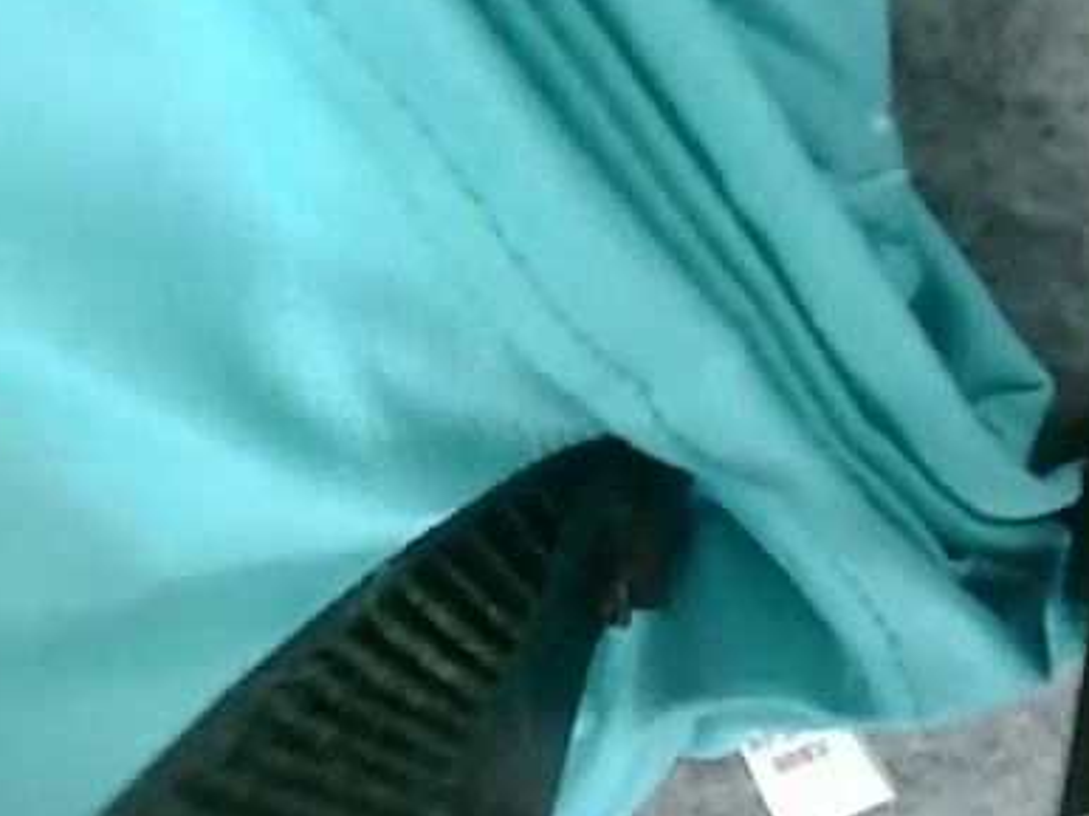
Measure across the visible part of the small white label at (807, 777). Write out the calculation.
Physical size ≈ 1.4 cm
Edges: (762, 797), (868, 751)
Size in pixels = √((868 − 762)² + (797 − 751)²) = 116 px
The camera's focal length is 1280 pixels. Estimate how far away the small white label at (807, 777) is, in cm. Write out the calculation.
Distance from the camera = focal length × physical size / size in pixels = 1280 × 1.4 / 116 = 15.4 cm
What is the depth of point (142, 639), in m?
0.135
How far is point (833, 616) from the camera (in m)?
0.114
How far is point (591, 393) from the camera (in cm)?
10.9
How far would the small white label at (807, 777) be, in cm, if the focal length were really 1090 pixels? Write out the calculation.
Distance from the camera = focal length × physical size / size in pixels = 1090 × 1.4 / 116 = 13.2 cm
